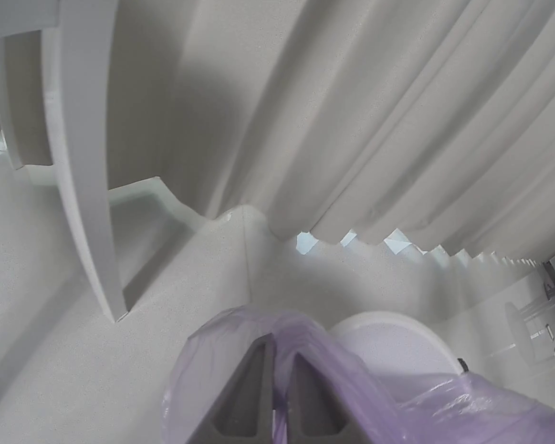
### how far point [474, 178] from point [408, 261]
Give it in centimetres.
30.9 cm

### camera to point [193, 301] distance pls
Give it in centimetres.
37.7 cm

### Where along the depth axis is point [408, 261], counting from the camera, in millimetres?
704 mm

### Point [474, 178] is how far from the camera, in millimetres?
519 mm

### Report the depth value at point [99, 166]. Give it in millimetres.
123 mm

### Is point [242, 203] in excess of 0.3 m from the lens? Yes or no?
Yes

